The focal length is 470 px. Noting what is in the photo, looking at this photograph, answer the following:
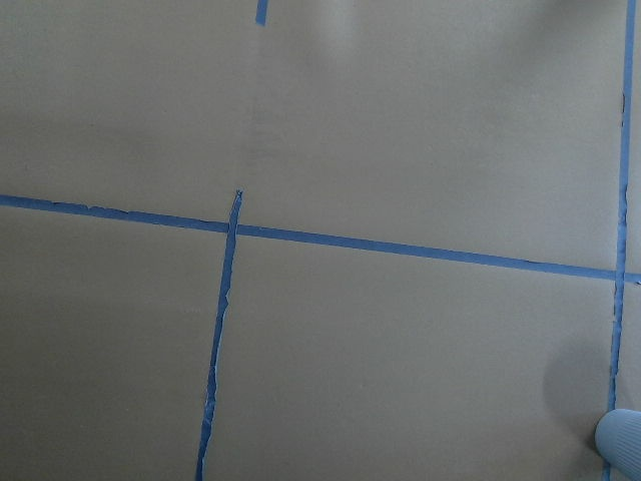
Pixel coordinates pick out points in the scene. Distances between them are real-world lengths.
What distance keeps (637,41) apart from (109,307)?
61.5 centimetres

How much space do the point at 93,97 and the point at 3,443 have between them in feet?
1.069

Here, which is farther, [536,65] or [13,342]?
[536,65]

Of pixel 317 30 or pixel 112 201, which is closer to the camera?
pixel 112 201

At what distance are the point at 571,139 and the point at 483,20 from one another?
0.156 metres

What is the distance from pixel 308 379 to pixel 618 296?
1.085 ft

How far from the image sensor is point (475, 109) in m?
0.482

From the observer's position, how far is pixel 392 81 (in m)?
0.475

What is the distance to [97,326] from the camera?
428 millimetres

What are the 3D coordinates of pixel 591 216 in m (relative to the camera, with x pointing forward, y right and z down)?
(0.485, 0.282, -0.027)

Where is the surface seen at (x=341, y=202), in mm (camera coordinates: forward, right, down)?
(460, 20, -40)

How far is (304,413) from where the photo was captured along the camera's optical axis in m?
0.440

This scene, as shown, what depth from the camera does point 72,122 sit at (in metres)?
0.441

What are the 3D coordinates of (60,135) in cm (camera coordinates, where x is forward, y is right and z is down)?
(43.8, -24.6, -10.1)

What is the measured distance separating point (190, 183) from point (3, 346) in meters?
0.222

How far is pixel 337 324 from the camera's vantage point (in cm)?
45.0

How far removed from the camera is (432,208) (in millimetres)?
469

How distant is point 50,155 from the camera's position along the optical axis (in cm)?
43.6

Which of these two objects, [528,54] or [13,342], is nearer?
[13,342]

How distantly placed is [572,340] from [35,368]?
1.695ft

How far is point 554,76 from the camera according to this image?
1.620ft
